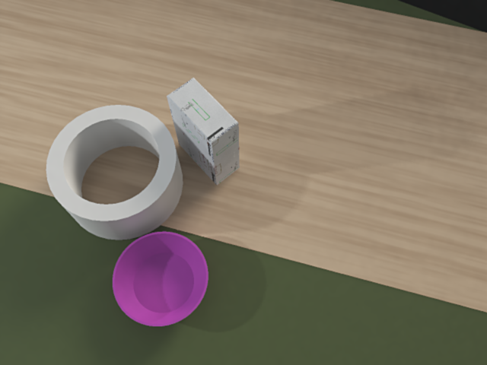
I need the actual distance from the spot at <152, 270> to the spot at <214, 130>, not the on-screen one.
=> about 0.127 meters
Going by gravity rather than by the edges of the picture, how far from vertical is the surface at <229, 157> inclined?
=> about 0°
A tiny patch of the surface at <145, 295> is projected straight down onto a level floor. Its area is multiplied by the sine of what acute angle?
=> about 90°
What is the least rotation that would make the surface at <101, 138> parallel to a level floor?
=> about 90°
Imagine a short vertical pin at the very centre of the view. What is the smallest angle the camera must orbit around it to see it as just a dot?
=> about 24°
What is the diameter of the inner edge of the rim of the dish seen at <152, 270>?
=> about 0.071 meters
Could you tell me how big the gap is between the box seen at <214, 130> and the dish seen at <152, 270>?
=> about 0.058 meters
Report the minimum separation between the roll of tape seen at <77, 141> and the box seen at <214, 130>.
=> about 0.009 meters
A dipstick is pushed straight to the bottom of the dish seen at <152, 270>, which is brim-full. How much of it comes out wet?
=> about 0.017 meters
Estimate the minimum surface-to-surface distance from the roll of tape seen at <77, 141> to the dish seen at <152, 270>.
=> about 0.008 meters
